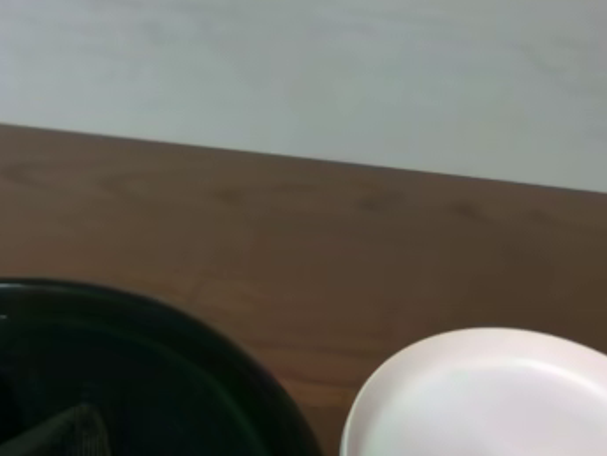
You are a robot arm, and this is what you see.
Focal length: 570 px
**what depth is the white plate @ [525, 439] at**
0.293 m

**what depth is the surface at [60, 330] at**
0.358 m

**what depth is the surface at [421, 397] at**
0.313 m

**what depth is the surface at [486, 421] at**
0.303 m

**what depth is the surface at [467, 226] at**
0.505 m

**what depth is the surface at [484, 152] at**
0.588 m

